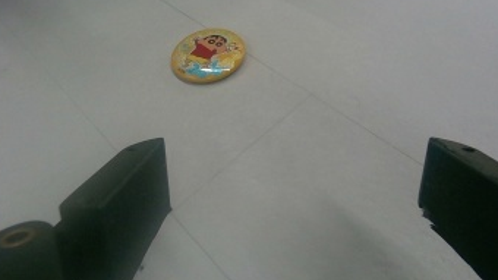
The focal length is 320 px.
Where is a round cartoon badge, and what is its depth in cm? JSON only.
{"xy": [210, 52], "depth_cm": 18.5}
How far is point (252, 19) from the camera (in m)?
0.213
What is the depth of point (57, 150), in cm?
15.8
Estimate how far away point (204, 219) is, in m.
0.134
